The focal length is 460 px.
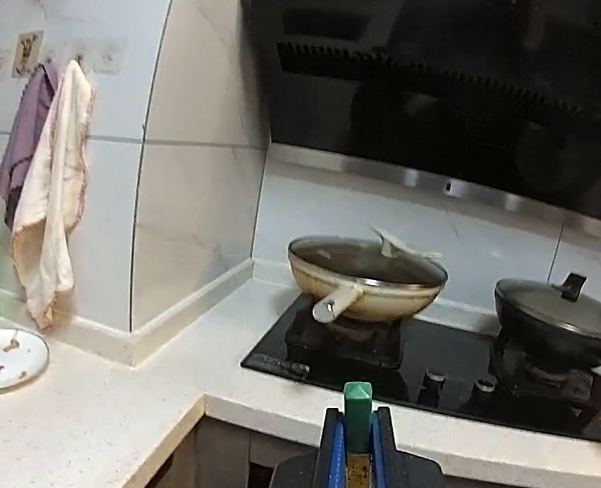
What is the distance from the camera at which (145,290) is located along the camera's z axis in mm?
721

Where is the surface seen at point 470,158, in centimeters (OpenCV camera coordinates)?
(37.5, -20.0, 96.1)

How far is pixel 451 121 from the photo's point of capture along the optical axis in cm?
92.1

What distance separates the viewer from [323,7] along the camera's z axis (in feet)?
2.467

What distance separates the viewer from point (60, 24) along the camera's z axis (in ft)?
2.084

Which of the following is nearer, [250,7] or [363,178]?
[250,7]

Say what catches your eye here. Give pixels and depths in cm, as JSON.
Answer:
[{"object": "green chopstick", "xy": [359, 487], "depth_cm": 10.7}]

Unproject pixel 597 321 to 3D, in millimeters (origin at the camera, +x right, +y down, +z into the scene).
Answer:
(546, 130, 704)

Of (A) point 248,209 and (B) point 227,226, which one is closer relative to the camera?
(B) point 227,226

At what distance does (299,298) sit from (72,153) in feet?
2.155

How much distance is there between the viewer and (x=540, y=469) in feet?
1.814

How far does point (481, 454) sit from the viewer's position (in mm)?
583

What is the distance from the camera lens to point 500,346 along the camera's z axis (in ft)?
3.106

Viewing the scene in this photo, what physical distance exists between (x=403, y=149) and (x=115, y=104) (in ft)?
2.085

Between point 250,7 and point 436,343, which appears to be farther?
point 436,343

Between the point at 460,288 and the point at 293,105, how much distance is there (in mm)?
618

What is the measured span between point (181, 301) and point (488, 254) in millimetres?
748

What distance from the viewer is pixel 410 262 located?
876 millimetres
